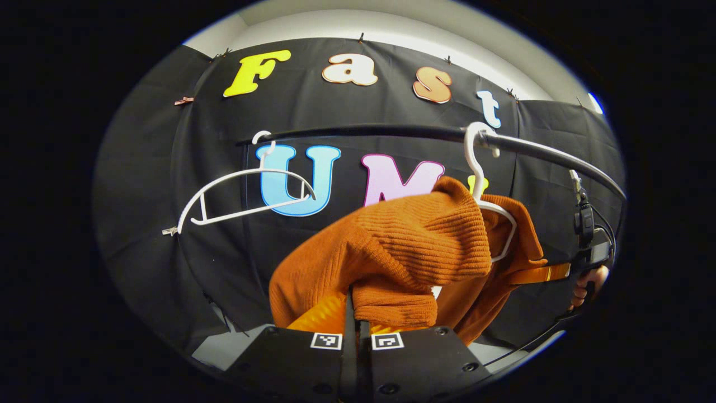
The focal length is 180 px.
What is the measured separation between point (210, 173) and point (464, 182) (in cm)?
112.5

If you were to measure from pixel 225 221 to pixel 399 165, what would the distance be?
31.16 inches

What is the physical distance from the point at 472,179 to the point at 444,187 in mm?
738

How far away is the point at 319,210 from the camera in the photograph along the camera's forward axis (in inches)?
26.26

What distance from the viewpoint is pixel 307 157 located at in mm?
620

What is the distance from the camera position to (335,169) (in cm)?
64.1

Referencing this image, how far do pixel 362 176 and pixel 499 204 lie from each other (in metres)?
0.526

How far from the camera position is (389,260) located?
10.7cm

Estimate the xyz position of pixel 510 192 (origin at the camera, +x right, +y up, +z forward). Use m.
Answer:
(0.930, 0.092, 0.785)

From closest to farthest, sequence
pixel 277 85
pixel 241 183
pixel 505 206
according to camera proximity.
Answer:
1. pixel 505 206
2. pixel 241 183
3. pixel 277 85

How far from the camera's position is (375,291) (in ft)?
0.351

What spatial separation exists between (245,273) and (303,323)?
0.924 metres

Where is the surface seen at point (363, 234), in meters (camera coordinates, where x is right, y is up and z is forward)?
(0.004, -0.022, 0.115)

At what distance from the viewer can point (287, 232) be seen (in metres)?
0.678

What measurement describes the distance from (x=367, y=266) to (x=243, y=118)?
78.6cm

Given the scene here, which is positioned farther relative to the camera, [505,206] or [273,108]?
[273,108]

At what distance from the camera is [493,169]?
0.732 m

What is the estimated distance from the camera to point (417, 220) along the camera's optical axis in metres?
0.122

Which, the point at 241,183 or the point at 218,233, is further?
the point at 218,233

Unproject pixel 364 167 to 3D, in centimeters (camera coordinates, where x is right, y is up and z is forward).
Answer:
(2.7, 16.2, 64.6)

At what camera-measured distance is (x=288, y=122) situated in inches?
23.20

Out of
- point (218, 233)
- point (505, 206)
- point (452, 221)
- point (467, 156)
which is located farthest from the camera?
point (218, 233)

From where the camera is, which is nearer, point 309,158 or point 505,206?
point 505,206
